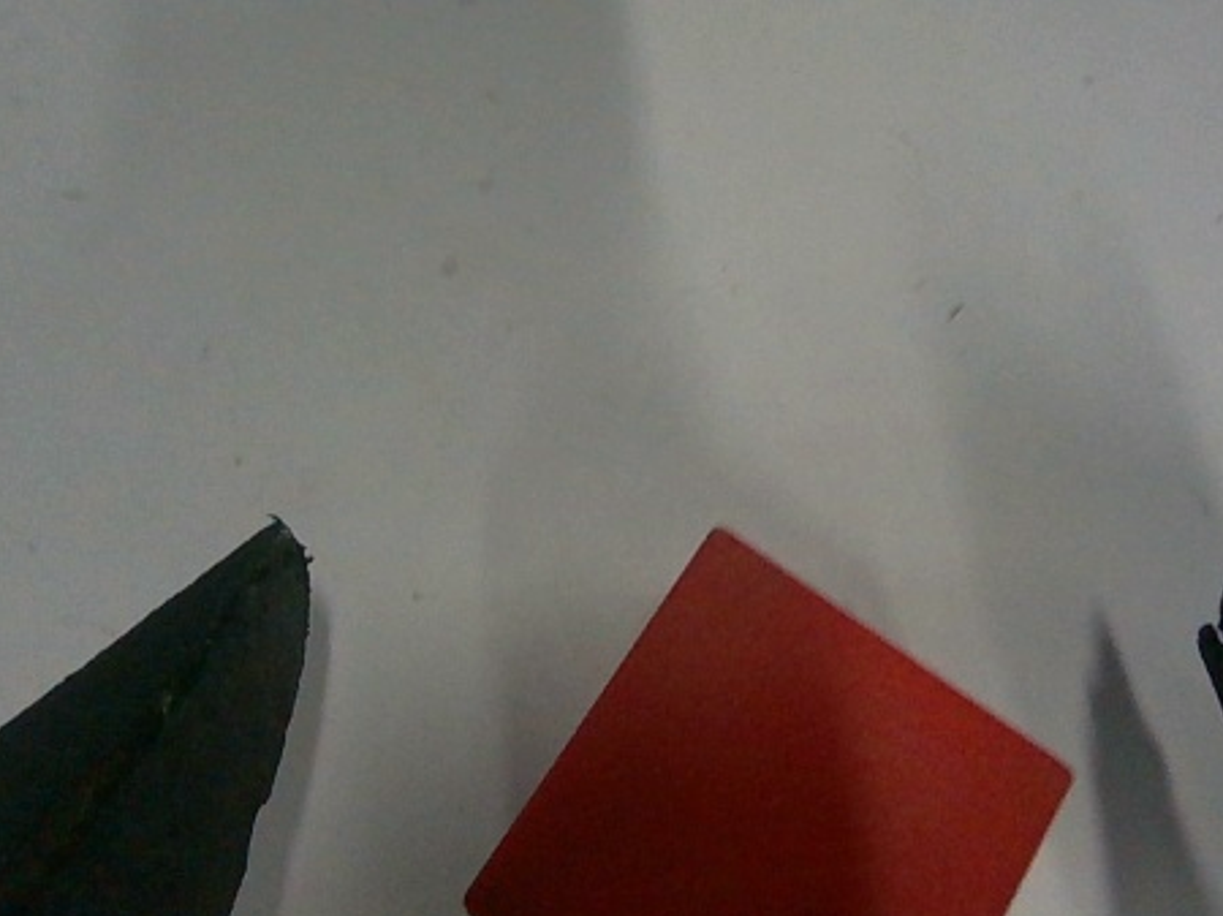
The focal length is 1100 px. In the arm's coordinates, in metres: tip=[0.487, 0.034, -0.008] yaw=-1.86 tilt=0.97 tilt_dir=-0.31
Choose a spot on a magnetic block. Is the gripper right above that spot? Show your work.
Magnetic block: at (770, 789)
Going straight down, the gripper lands at: (759, 577)
Error right in the picture: about -0.001 m
Error up in the picture: about -0.018 m
Picture right, in the arm's axes = (cos(yaw), sin(yaw)) = (cos(-1.86), sin(-1.86)) = (-0.285, -0.958)
Picture up, in the arm's axes = (-sin(yaw), cos(yaw)) = (0.958, -0.285)
Move = error right * picture right + error up * picture up = -0.001 * (-0.285, -0.958) + (-0.018) * (0.958, -0.285) = (-0.017, 0.006) m
Goal = tip + move = (0.487, 0.034) + (-0.017, 0.006) = (0.470, 0.040) m
Distance to move = sqrt((-0.017)^2 + 0.006^2) = 0.018 m
Lined up (within 0.02 m)? 0.018 < 0.02, so yes
